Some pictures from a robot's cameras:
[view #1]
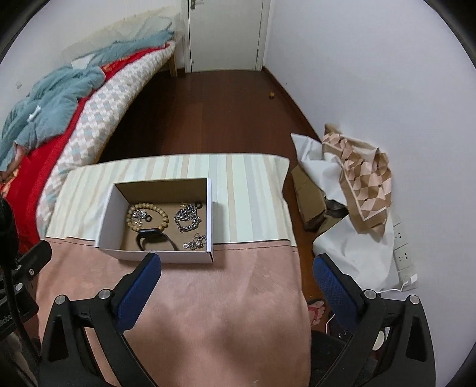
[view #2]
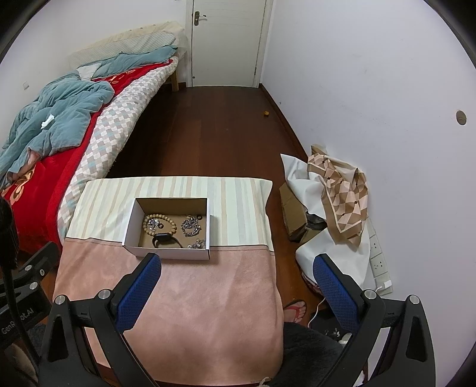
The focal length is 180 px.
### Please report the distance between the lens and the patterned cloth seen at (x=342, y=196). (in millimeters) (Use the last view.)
692 mm or so.

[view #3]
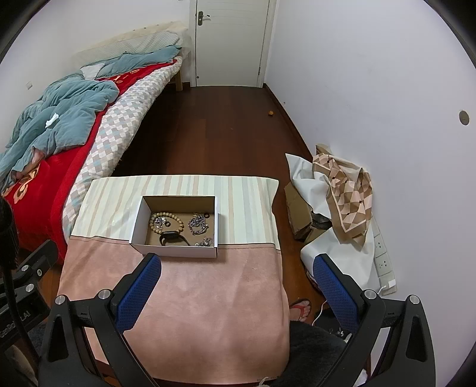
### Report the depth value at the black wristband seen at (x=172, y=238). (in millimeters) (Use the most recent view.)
Depth: 390 mm.

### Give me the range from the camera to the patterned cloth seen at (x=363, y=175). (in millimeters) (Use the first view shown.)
Approximately 569 mm.

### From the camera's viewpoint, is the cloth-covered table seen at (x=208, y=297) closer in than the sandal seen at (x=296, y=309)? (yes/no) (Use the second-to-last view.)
Yes.

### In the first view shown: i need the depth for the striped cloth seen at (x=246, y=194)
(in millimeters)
Roughly 351 mm.

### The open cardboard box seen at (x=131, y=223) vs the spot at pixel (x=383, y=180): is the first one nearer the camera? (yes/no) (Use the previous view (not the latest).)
Yes.

